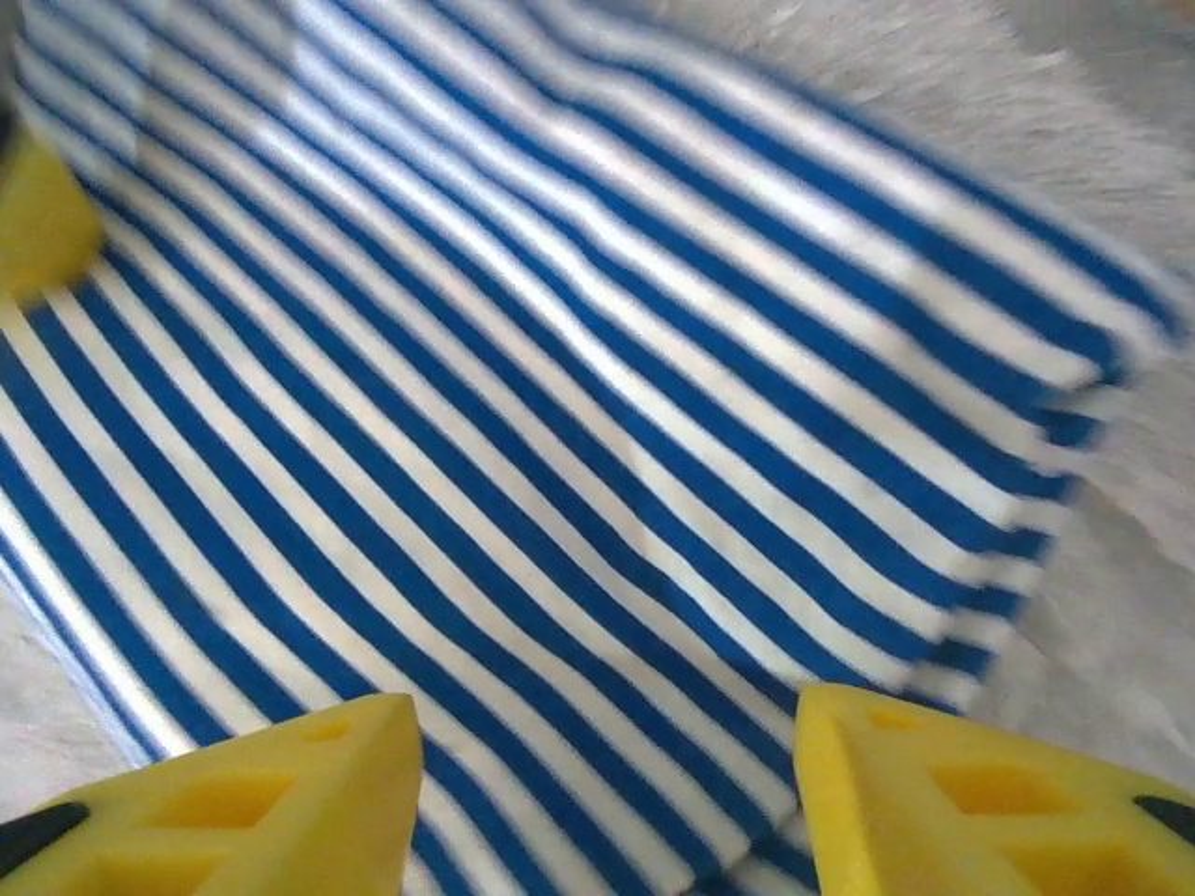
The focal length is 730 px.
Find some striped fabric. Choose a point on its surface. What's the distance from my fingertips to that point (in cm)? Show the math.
Where the fingertips would meet: pixel (608, 724), depth ≈ 9.3 cm
Striped fabric: pixel (520, 368), depth ≈ 14.5 cm
Ahead = object depth - fingertip depth = 14.5 - 9.3 = 5.2 cm
Right of the fingertips ≈ -1.7 cm
Down from the fingertips ≈ -5.1 cm
Total distance = sqrt(ahead^2 + right^2 + down^2) = sqrt(5.2^2 + (-1.7)^2 + (-5.1)^2) = 7.5 cm
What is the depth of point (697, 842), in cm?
12.8
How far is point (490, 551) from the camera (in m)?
0.143
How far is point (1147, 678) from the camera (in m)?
0.114
